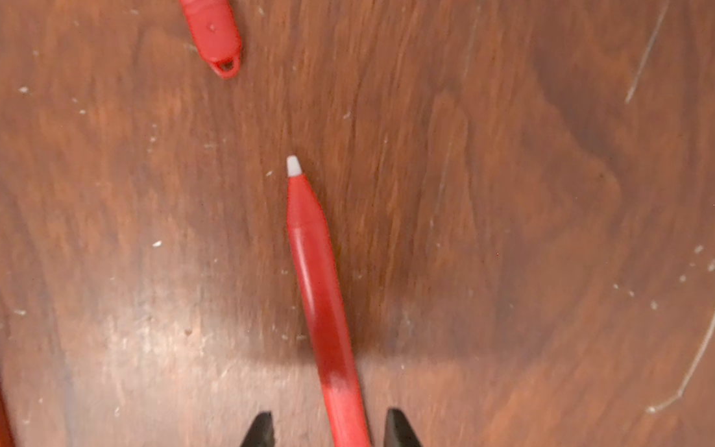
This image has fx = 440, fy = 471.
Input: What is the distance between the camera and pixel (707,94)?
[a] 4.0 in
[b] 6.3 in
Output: [a] 4.0 in
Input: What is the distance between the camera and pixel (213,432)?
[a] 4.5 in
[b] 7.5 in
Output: [a] 4.5 in
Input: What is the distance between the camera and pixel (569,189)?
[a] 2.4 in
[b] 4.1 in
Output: [b] 4.1 in
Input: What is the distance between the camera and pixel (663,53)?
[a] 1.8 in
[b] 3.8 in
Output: [b] 3.8 in
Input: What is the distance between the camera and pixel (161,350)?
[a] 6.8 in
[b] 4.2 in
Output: [b] 4.2 in
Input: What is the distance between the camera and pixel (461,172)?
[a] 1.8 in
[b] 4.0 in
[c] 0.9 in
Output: [b] 4.0 in
